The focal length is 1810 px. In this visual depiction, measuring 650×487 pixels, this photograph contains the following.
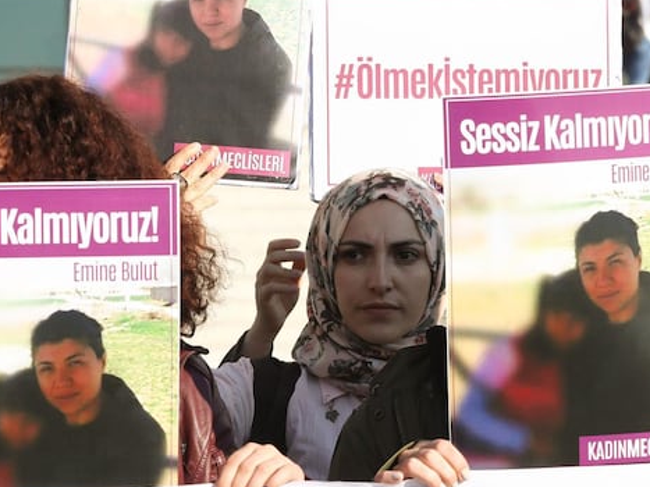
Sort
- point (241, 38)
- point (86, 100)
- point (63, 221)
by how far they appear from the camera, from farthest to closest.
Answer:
point (241, 38)
point (86, 100)
point (63, 221)

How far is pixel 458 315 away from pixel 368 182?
0.59 metres

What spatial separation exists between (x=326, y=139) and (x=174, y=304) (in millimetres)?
1206

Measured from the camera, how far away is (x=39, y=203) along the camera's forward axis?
91.5 inches

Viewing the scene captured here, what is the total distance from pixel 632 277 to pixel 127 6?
1.42m

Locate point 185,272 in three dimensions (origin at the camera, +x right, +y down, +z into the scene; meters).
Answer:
(-0.21, 0.04, 2.72)

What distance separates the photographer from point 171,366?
2.33 meters

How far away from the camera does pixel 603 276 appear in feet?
7.93

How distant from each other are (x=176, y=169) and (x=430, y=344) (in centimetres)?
85

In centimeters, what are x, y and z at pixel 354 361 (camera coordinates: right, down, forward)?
(5, 19, 299)

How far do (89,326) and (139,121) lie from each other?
121 cm

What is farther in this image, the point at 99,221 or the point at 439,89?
the point at 439,89

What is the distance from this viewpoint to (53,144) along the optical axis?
8.69ft

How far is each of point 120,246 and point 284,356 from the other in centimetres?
737

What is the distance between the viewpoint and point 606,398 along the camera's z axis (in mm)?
2438

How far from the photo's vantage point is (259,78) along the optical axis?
11.4ft

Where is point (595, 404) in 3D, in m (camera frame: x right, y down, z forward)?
(0.36, 0.22, 2.44)

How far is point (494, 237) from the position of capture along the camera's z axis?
2.41 m

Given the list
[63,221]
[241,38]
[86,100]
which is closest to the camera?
[63,221]

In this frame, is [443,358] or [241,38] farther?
[241,38]

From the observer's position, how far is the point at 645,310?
2.43m

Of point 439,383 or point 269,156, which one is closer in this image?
point 439,383

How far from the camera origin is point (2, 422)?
7.67ft
